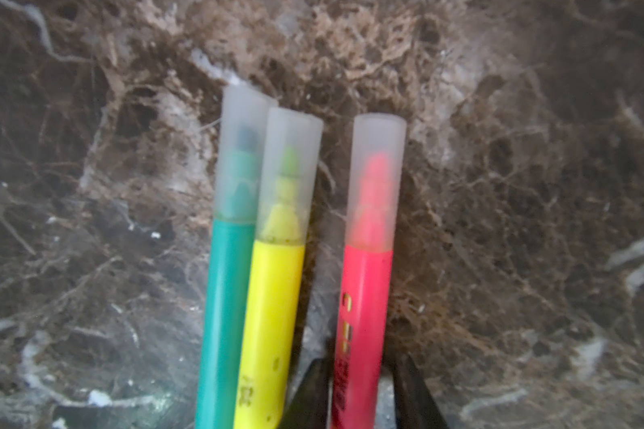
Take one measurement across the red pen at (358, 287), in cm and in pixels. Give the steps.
True span ≈ 1.4 cm
Endpoints: (341, 286), (388, 290)
Apparent span = √((388 − 341)² + (290 − 286)²) = 47 px
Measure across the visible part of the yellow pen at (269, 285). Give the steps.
True span ≈ 1.5 cm
Endpoints: (249, 283), (298, 289)
Apparent span = √((298 − 249)² + (289 − 283)²) = 49 px
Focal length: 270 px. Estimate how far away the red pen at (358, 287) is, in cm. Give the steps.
Distance = focal length × true span ÷ apparent span = 270 × 1.4 ÷ 47 = 8.0 cm
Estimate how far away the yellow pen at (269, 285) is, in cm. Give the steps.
Distance = focal length × true span ÷ apparent span = 270 × 1.5 ÷ 49 = 8.3 cm
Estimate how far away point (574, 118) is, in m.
0.08
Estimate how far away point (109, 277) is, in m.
0.10
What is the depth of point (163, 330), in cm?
10.2
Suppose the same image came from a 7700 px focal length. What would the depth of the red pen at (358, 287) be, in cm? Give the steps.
Distance = focal length × true span ÷ apparent span = 7700 × 1.4 ÷ 47 = 229.4 cm
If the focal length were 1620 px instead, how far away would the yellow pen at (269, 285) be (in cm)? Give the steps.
Distance = focal length × true span ÷ apparent span = 1620 × 1.5 ÷ 49 = 49.6 cm
